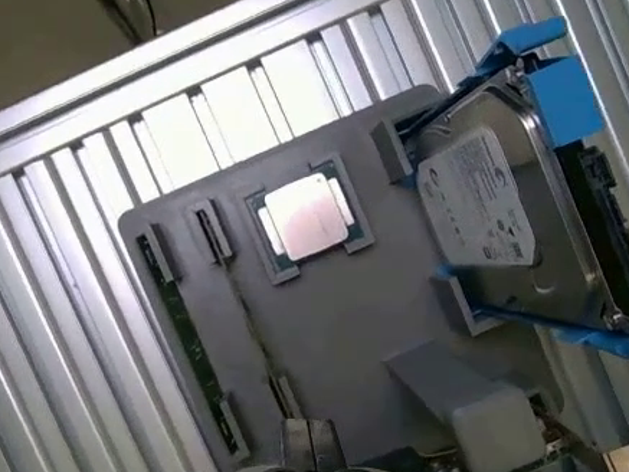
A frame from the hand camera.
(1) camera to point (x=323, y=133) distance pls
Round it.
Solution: Approximately 34cm
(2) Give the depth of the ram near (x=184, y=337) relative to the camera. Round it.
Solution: Approximately 31cm
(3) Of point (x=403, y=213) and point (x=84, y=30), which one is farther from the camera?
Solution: Point (x=84, y=30)
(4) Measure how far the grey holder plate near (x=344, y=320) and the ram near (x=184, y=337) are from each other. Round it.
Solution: Approximately 10cm
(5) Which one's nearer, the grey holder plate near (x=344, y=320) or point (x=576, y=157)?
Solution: Point (x=576, y=157)
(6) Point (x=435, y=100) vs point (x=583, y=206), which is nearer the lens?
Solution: Point (x=583, y=206)
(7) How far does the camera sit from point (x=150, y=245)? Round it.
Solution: Approximately 31cm
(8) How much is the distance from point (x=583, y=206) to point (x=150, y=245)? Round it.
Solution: Approximately 22cm
